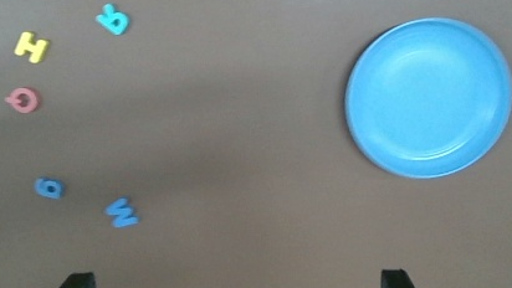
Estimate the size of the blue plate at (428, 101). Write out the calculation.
Actual size ≈ 20.1 cm
Edges: (346, 97), (511, 97)
Size in the image = 511 - 346 = 165 px
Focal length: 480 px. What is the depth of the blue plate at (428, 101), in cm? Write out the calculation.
Depth = focal length × actual size / size in the image = 480 × 20.1 / 165 = 58.5 cm
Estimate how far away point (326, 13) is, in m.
0.59
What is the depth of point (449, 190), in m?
0.63
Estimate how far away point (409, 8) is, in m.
0.58
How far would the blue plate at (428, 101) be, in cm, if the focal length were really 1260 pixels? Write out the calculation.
Depth = focal length × actual size / size in the image = 1260 × 20.1 / 165 = 153.5 cm
